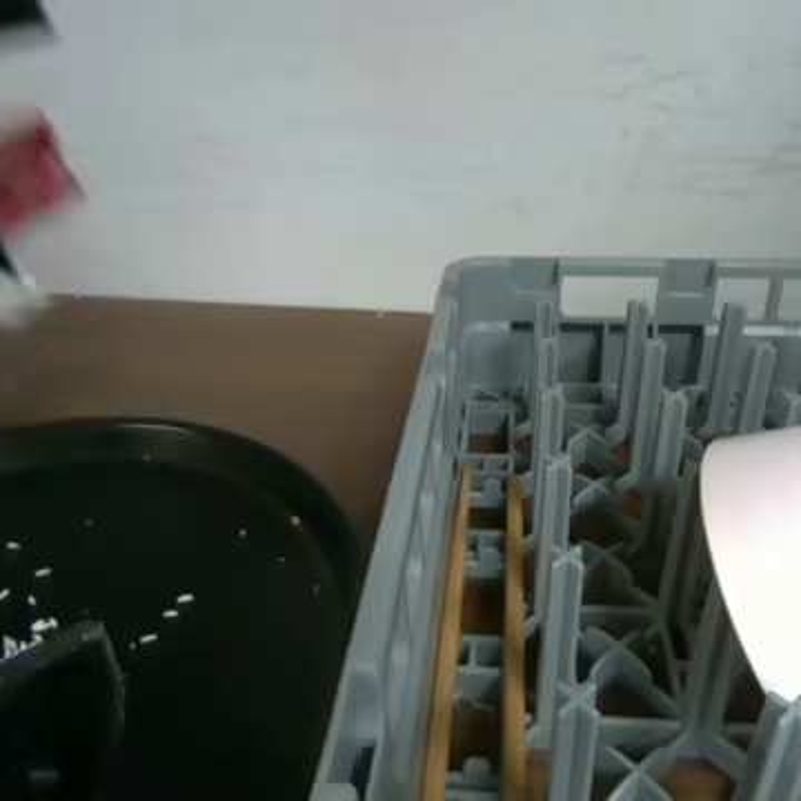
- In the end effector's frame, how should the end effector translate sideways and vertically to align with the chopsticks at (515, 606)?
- It's 2.5 centimeters right and 14.7 centimeters down.
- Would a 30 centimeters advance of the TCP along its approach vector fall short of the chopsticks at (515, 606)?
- No.
